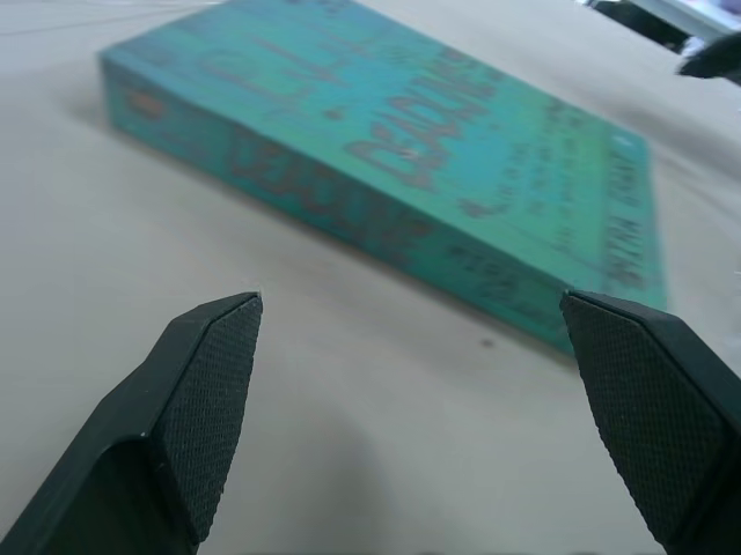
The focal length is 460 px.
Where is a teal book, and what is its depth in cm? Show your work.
Position in the image: (394, 152)
Opposite edges: (164, 25), (661, 273)
Apparent span = √((661 − 164)² + (273 − 25)²) = 555 px
True span ≈ 22.1 cm
Depth = focal length × true span / apparent span = 460 × 22.1 / 555 = 18.3 cm
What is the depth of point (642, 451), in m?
0.072
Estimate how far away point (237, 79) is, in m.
0.173
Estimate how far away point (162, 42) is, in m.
0.176
